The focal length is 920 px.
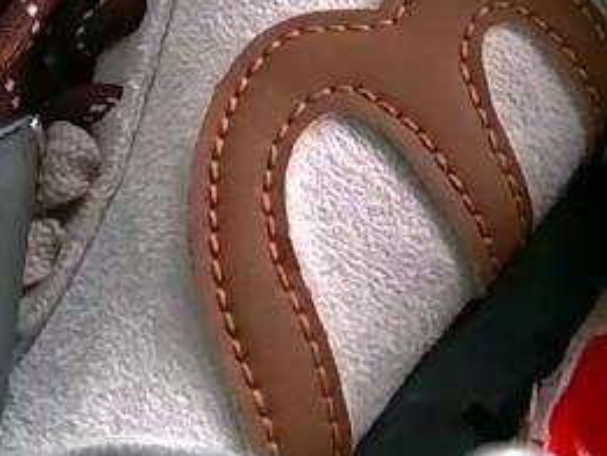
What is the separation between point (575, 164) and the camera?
10.8cm

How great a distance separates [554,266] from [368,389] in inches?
1.00

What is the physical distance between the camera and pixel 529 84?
0.106 meters

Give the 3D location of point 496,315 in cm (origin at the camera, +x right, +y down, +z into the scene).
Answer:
(2.0, 0.9, 10.0)

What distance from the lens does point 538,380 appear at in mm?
97

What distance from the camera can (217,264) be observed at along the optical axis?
0.300ft

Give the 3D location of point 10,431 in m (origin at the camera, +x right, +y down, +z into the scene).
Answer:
(-0.028, 0.019, 0.088)

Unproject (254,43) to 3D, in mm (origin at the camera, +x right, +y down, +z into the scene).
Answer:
(-5, -20, 99)

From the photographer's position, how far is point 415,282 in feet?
0.325

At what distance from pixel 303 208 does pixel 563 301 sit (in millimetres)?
30

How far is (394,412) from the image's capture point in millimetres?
94

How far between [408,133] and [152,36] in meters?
0.031

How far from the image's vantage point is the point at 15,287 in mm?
88

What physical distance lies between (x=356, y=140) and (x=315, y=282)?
1.6 cm

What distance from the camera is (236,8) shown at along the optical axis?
0.101m

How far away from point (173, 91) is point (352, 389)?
3.6cm

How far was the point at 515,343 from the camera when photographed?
3.85 inches

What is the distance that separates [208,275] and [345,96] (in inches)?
0.98
